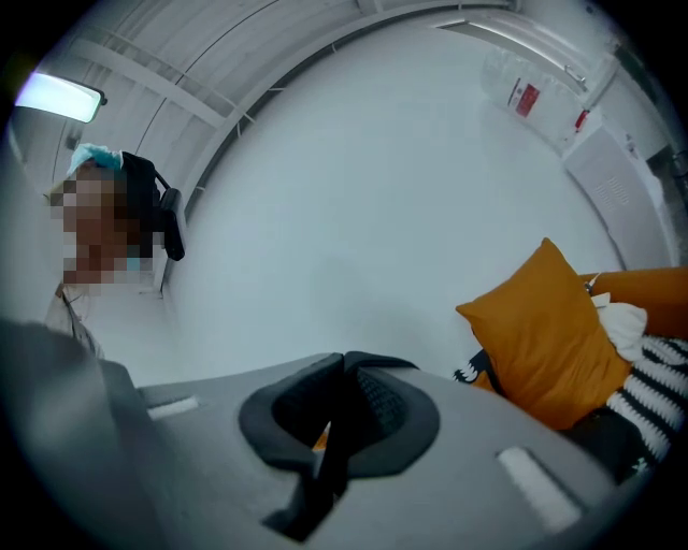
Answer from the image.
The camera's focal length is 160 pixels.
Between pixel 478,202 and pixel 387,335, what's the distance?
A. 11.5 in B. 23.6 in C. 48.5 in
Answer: B.
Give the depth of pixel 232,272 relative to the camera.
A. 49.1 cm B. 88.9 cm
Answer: B.
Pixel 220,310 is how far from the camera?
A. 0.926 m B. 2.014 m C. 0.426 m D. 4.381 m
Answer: A.
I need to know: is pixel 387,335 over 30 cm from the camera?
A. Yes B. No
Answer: A.
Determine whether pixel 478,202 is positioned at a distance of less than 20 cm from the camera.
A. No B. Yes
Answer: A.
